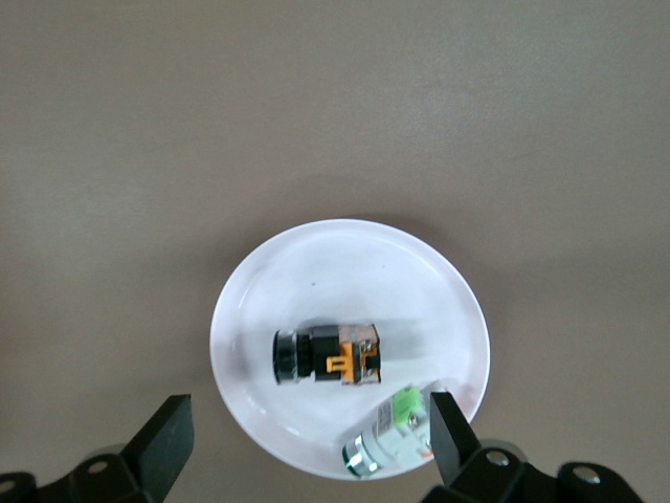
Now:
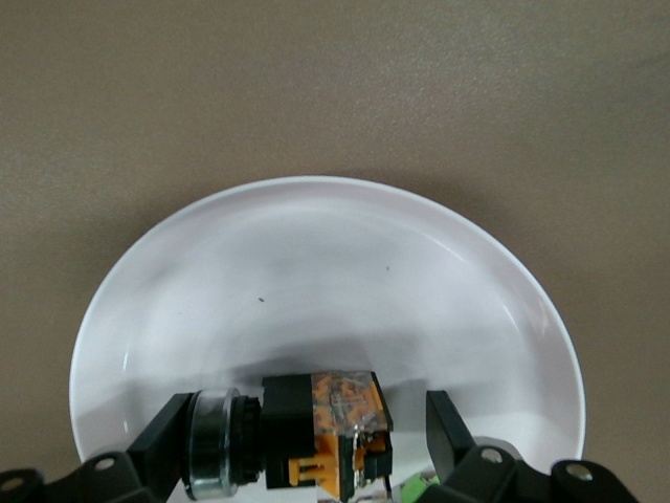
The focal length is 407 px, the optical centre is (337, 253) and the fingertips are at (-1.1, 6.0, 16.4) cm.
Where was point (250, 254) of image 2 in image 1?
[307, 259]
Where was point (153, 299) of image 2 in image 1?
[254, 282]
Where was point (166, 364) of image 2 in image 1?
[259, 318]
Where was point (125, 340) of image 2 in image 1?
[238, 304]
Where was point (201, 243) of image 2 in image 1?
[281, 254]
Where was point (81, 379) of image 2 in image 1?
[217, 321]
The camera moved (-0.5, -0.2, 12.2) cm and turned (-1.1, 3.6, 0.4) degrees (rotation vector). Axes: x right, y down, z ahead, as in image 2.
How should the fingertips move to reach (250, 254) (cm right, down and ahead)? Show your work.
Match in image 1: (307, 259)
Lens distortion: small
Without the rotation = (307, 259) rotated by (1.1, -3.6, -0.4) degrees = (281, 251)
Shift in x = 281 - 250 = 31 px
Pixels from centre = 281 - 337 = -56 px
Depth = (focal length * move right - pixels from centre * move ahead) / shift = (407 * (-0.5) - (-56) * 12.2) / 31 = (-203.5 - (-683.2)) / 31 = 479.7 / 31 = 15.5 cm
Right of the camera = (x - centre x) * depth / focal length = (250 - 337) * 15.5 / 407 = -3.3 cm
Down from the camera = (y - centre y) * depth / focal length = (254 - 253) * 15.5 / 407 = 0.0 cm
From the fingertips = (right, down, depth) - fingertips = (-3.3, 0.0, 15.5) - (-1.1, 6.0, 16.4) = (-2.2, -6.0, -0.9) cm
Would the fingertips close on that exact spot? no
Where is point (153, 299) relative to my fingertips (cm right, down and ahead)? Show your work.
Match in image 1: (254, 282)
Lens distortion: small
Without the rotation = (254, 282) rotated by (1.1, -3.6, -0.4) degrees = (227, 275)
Shift in x = 227 - 153 = 74 px
Pixels from centre = 227 - 337 = -110 px
Depth = (focal length * move right - pixels from centre * move ahead) / shift = (407 * (-0.5) - (-110) * 12.2) / 74 = (-203.5 - (-1342)) / 74 = 1138.5 / 74 = 15.4 cm
Right of the camera = (x - centre x) * depth / focal length = (153 - 337) * 15.4 / 407 = -7.0 cm
Down from the camera = (y - centre y) * depth / focal length = (299 - 253) * 15.4 / 407 = 1.7 cm
From the fingertips = (right, down, depth) - fingertips = (-7.0, 1.7, 15.4) - (-1.1, 6.0, 16.4) = (-5.9, -4.3, -1.0) cm
Would the fingertips close on that exact spot? no
